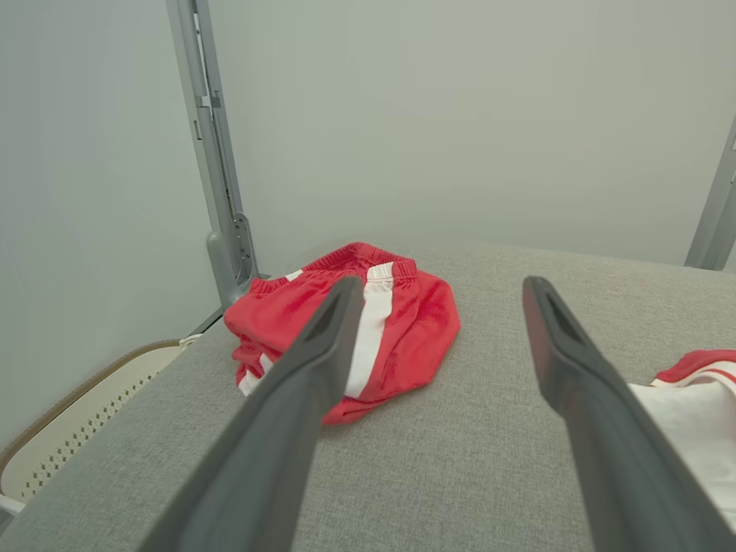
measured depth of pixel (627, 233) ... 70 centimeters
closer to viewer pixel (280, 398) vs pixel (111, 367) ... pixel (280, 398)
distance from pixel (735, 342) to pixel (721, 540) ... 37 centimeters
